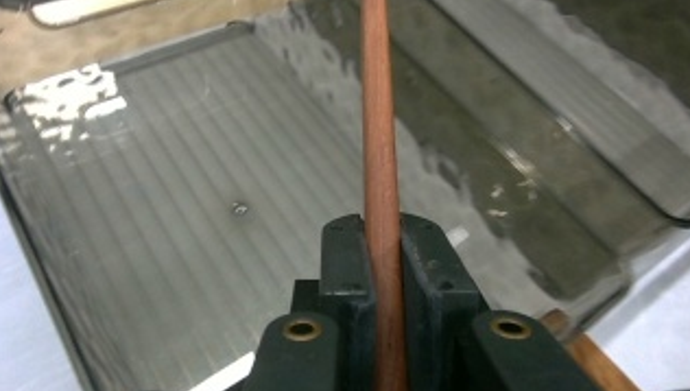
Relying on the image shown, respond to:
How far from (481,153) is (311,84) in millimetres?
126

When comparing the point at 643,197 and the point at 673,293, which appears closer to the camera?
the point at 643,197

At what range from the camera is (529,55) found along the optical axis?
1.093 feet

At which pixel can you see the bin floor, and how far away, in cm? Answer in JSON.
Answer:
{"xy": [149, 210], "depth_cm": 22.5}

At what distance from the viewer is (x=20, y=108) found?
0.815 ft

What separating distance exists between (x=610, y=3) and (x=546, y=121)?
0.544ft

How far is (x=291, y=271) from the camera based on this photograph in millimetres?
216

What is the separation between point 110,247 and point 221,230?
5.0 cm

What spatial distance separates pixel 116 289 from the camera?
0.661 ft

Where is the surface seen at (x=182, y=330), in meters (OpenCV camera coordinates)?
(-0.068, 0.057, 0.195)

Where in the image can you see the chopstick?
(378, 123)

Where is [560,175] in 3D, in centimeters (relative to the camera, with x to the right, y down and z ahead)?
(8.9, -0.8, 19.9)

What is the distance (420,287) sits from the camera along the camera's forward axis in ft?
0.269

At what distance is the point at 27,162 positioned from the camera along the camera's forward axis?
0.231 meters

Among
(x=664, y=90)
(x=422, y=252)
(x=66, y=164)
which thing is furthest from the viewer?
(x=664, y=90)

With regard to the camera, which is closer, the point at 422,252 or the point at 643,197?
the point at 422,252

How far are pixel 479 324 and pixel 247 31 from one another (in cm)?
27.9

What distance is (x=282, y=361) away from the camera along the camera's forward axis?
0.209 ft

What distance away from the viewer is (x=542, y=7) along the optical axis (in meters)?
0.345
